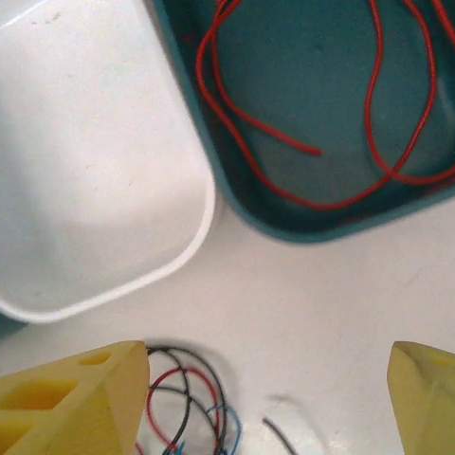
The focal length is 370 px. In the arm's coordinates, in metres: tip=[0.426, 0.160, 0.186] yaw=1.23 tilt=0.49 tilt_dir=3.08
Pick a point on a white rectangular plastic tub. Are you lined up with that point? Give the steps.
White rectangular plastic tub: pixel (89, 184)
Where the gripper would land: (303, 276)
Gap right in the picture ≈ -0.161 m
Gap up in the picture ≈ 0.066 m
Picture right, in the arm's axes = (cos(yaw), sin(yaw)) = (cos(1.23), sin(1.23)) = (0.334, 0.942)
Picture up, in the arm's axes = (-sin(yaw), cos(yaw)) = (-0.942, 0.334)
Move = gap right × picture right + gap up × picture up = -0.161 × (0.334, 0.942) + 0.066 × (-0.942, 0.334) = (-0.116, -0.130) m
Goal = tip + move = (0.426, 0.160) + (-0.116, -0.130) = (0.310, 0.030) m
Distance to move = √((-0.116)² + (-0.130)²) = 0.174 m
Lined up (within 0.02 m)? 0.174 ≥ 0.02, so no
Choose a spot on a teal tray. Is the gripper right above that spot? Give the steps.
Teal tray: pixel (298, 57)
Where the gripper would land: (303, 276)
Gap right in the picture ≈ -0.004 m
Gap up in the picture ≈ 0.151 m
Picture right, in the arm's axes = (cos(yaw), sin(yaw)) = (cos(1.23), sin(1.23)) = (0.334, 0.942)
Picture up, in the arm's axes = (-sin(yaw), cos(yaw)) = (-0.942, 0.334)
Move = gap right × picture right + gap up × picture up = -0.004 × (0.334, 0.942) + 0.151 × (-0.942, 0.334) = (-0.144, 0.047) m
Goal = tip + move = (0.426, 0.160) + (-0.144, 0.047) = (0.282, 0.207) m
Distance to move = √((-0.144)² + 0.047²) = 0.151 m
Lined up (within 0.02 m)? 0.151 ≥ 0.02, so no
